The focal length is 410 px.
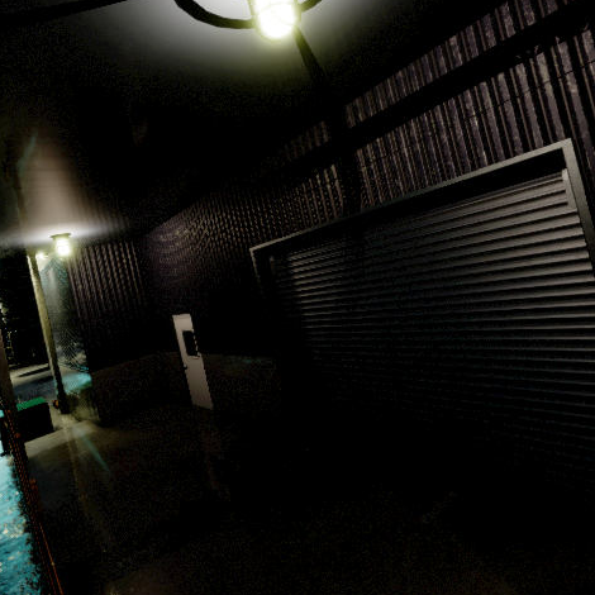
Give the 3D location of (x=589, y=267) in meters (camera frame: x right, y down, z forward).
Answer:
(2.65, -0.29, 3.80)

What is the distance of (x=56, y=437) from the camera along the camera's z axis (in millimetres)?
11160

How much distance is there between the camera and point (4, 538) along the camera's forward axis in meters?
7.19

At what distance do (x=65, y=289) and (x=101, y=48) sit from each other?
10.3 meters

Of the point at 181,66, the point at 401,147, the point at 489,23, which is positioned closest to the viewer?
the point at 181,66

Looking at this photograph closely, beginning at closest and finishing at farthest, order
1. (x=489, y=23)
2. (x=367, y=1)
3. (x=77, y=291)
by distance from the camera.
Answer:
(x=367, y=1) < (x=489, y=23) < (x=77, y=291)

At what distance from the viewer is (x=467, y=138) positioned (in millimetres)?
4004

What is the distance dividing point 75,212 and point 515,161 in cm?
688

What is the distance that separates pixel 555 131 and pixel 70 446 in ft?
37.5

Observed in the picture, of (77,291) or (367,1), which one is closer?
(367,1)

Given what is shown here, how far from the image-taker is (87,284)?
11.0m

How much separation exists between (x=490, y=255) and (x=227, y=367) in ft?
20.4

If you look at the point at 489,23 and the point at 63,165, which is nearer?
the point at 489,23

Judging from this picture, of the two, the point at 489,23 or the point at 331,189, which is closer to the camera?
the point at 489,23

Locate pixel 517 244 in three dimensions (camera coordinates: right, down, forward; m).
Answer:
(2.24, -0.56, 4.20)

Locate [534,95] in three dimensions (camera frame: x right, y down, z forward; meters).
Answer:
(2.08, -1.79, 3.49)

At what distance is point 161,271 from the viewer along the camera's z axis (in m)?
10.9

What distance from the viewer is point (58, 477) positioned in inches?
326

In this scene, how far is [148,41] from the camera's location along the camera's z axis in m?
2.78

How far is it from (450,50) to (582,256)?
7.75 ft

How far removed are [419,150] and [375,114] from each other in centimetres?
77

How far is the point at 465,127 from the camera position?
3995mm

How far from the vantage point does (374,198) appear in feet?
16.5
